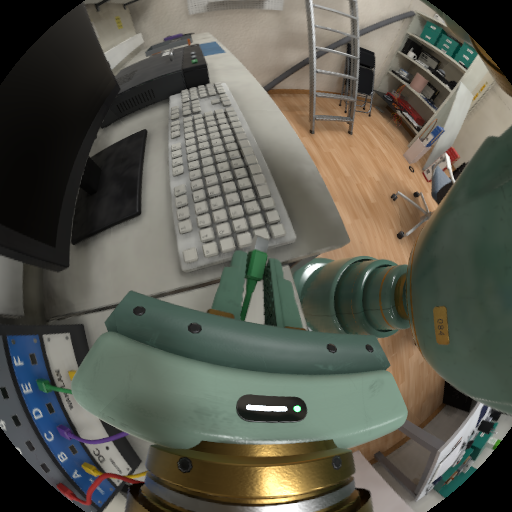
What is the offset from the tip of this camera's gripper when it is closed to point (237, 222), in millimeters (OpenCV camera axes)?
(-21, -47, 62)

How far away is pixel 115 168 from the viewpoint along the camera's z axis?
247 mm

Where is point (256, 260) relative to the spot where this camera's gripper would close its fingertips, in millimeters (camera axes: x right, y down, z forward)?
(1, -4, -7)

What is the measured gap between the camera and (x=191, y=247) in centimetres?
21.3

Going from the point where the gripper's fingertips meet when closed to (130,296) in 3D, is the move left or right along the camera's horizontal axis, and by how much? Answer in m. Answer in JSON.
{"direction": "left", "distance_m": 0.046}

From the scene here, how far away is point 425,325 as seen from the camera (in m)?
0.178

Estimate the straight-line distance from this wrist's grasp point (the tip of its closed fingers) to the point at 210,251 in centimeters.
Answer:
7.4

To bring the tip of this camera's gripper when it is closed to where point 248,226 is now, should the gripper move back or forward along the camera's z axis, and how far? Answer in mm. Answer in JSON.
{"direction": "forward", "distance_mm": 69}

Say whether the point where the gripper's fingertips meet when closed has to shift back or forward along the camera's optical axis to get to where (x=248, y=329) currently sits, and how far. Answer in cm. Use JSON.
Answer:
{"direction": "back", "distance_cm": 9.1}

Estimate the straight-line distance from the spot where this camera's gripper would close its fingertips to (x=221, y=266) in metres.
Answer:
0.085

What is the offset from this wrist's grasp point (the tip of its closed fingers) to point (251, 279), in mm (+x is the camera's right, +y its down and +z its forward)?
(-3, 11, -7)

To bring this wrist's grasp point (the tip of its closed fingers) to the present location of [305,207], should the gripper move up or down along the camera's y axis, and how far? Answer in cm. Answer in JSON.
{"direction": "up", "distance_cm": 7.6}

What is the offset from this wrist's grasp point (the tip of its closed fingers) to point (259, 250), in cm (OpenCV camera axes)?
(0.3, -1.2, -0.2)

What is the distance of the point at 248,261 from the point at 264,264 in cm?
1.3

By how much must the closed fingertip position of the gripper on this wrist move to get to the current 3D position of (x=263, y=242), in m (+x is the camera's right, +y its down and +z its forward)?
(0.007, -0.019, 0.001)

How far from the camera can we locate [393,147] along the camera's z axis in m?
1.466

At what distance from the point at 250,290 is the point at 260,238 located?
0.142 ft

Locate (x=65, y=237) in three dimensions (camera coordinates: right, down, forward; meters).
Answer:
(-0.194, -0.019, 0.116)

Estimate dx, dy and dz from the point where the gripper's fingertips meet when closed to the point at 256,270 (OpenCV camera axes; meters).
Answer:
(0.001, 0.004, -0.008)
